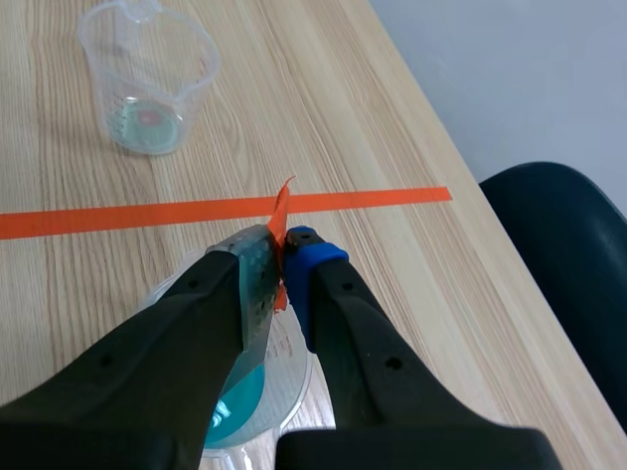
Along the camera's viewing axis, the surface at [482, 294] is 41.3 centimetres out.
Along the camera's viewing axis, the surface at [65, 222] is 27.8 centimetres out.
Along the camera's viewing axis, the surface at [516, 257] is 46.9 centimetres out.
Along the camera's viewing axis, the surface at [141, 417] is 6.2 centimetres out.
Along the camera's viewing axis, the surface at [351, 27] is 58.0 centimetres out.
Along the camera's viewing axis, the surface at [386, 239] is 39.5 centimetres out.
